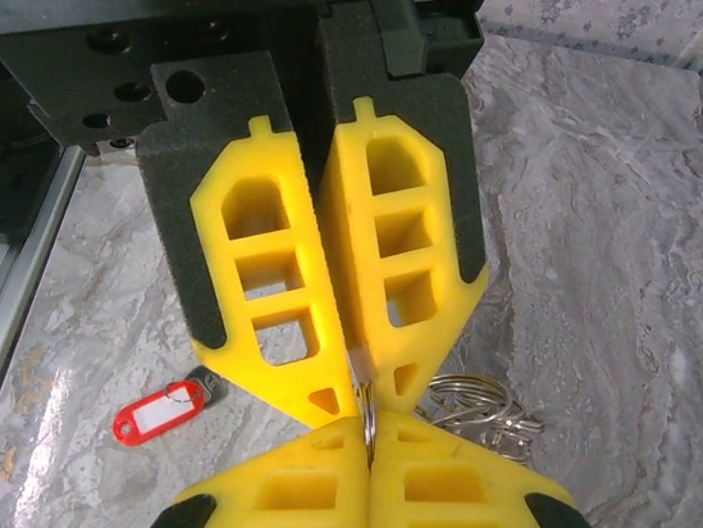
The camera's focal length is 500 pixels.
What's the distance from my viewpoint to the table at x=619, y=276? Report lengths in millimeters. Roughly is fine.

413

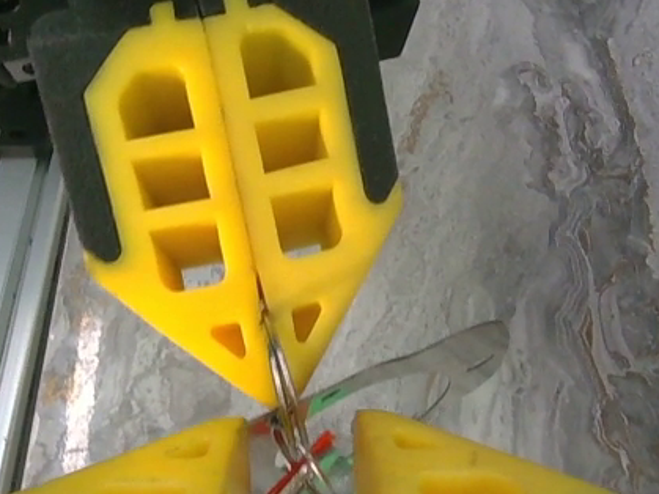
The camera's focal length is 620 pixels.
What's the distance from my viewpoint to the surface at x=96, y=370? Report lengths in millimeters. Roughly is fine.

282

